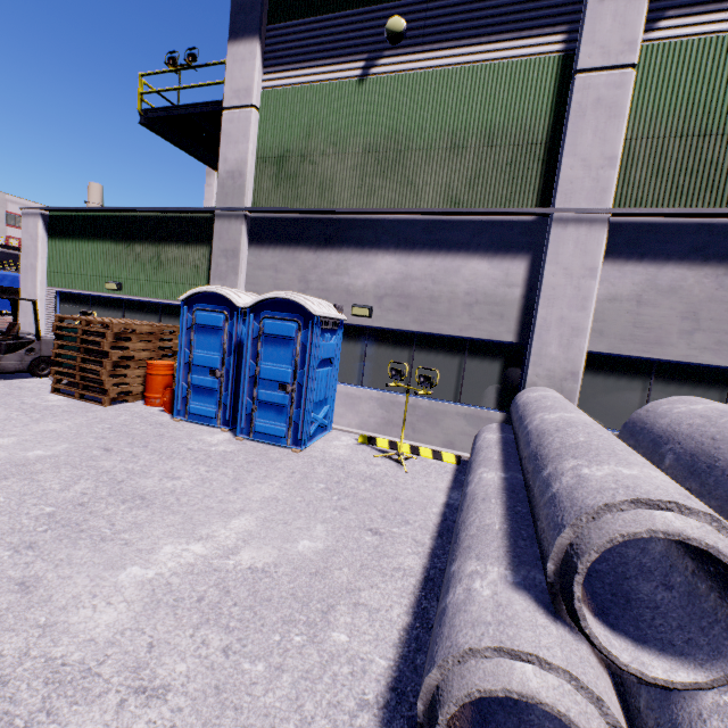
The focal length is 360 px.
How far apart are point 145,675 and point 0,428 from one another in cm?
639

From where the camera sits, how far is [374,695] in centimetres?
250

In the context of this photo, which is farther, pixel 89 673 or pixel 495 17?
pixel 495 17

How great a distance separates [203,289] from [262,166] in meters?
3.91

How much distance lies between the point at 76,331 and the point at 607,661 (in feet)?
40.5

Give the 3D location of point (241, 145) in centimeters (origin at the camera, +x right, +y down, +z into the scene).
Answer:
(-307, -550, 915)

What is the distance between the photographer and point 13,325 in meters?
10.1

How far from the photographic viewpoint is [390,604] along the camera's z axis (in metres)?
3.35

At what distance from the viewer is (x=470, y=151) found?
7.56m

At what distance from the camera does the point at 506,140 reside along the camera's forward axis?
24.0 ft

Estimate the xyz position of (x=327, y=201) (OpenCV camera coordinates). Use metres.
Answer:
(-0.88, -3.87, 8.69)

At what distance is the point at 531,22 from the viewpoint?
7.06m

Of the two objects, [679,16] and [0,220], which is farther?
[0,220]

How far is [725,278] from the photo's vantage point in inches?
248

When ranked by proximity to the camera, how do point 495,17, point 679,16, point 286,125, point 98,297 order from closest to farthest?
point 679,16 < point 495,17 < point 286,125 < point 98,297

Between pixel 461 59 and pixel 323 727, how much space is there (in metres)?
10.3

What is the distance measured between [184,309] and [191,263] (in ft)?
10.1

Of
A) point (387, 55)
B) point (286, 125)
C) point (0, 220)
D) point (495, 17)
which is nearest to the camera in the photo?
point (495, 17)

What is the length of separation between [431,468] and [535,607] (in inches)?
189

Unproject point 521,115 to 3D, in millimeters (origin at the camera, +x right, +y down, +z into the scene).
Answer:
(3119, -4921, 7207)

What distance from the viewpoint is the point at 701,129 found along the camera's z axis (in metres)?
6.29

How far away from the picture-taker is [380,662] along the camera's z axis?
2.75 metres

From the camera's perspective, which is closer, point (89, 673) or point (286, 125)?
point (89, 673)
